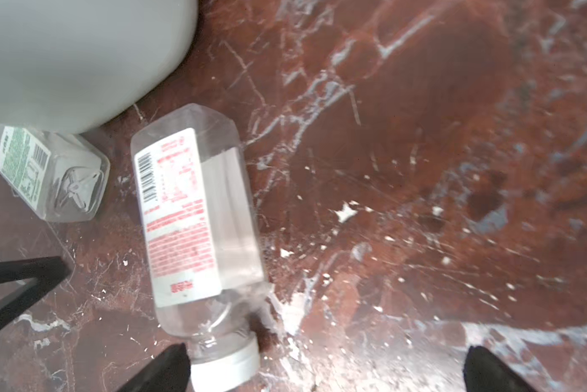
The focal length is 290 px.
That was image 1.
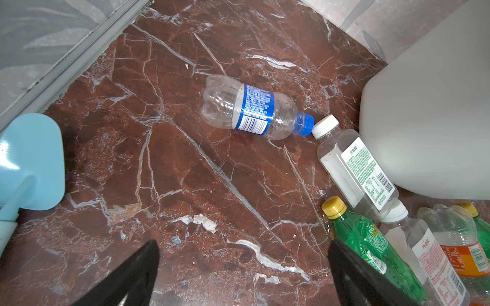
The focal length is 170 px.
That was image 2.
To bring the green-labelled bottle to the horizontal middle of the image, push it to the left.
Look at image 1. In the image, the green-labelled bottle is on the left.
